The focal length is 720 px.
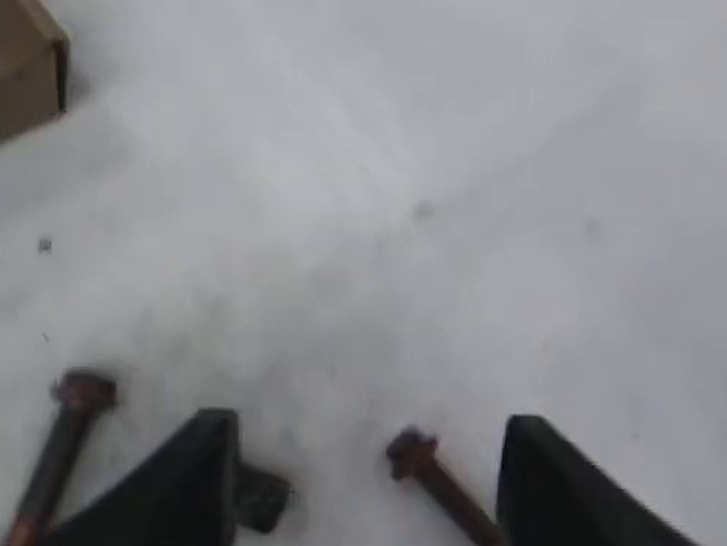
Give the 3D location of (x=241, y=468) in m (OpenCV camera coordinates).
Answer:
(-0.037, 0.060, 0.222)

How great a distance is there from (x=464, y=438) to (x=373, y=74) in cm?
15.6

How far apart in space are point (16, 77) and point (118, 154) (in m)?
0.042

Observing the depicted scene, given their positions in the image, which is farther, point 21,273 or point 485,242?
point 485,242

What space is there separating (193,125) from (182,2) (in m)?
0.059

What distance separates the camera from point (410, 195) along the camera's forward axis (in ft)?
0.952

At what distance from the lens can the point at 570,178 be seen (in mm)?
316

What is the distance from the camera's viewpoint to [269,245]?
265 millimetres

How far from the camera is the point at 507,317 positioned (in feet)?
0.921

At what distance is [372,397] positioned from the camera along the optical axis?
0.254 meters

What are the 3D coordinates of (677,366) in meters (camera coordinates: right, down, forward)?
(0.126, 0.038, 0.294)

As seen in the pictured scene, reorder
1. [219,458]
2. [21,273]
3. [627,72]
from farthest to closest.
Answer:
1. [627,72]
2. [21,273]
3. [219,458]

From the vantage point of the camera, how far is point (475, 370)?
0.269 metres

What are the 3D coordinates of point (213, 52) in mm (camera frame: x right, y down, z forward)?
(-60, -89, 291)

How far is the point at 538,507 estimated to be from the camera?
0.099m

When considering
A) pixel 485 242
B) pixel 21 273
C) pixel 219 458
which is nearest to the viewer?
pixel 219 458

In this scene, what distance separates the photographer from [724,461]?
283 millimetres

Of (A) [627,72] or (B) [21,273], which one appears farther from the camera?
(A) [627,72]

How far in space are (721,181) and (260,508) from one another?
25.8cm

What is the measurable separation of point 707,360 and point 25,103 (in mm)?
275

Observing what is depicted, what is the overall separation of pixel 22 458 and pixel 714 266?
28.0 centimetres

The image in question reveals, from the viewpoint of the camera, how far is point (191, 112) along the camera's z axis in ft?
0.910

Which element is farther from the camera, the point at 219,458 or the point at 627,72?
the point at 627,72
